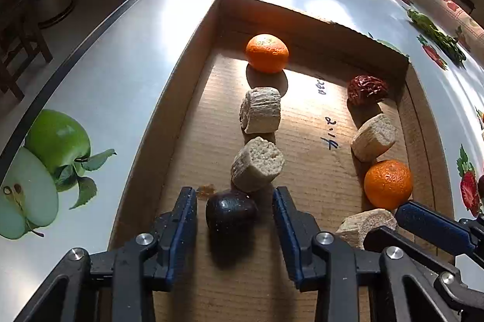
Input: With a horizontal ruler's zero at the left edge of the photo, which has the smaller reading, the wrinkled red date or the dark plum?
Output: the dark plum
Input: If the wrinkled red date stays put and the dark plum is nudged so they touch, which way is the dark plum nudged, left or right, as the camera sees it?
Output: right
